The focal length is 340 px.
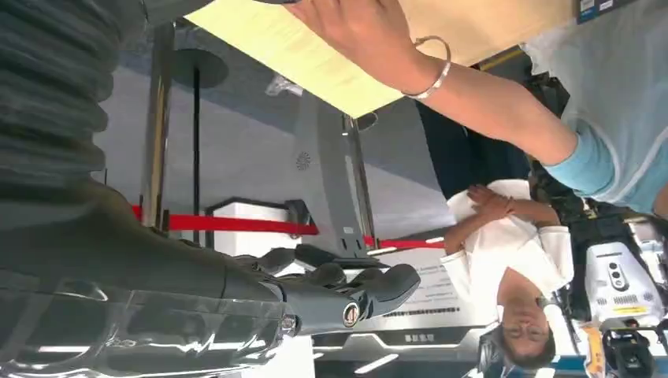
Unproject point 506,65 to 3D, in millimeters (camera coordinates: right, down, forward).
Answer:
(1042, -768, 2050)

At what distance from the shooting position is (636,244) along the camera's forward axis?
1.683 metres

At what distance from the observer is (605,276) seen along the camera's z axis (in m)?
1.665

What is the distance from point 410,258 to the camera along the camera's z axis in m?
8.474

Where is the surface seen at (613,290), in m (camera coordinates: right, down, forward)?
(1.363, 0.483, 1.644)

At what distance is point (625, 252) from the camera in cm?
165.9

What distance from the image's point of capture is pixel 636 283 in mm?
1617

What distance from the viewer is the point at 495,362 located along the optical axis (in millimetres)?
5310

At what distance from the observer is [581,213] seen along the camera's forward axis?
5.901 feet

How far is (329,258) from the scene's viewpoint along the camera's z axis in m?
1.388

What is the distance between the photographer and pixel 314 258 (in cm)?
139.7
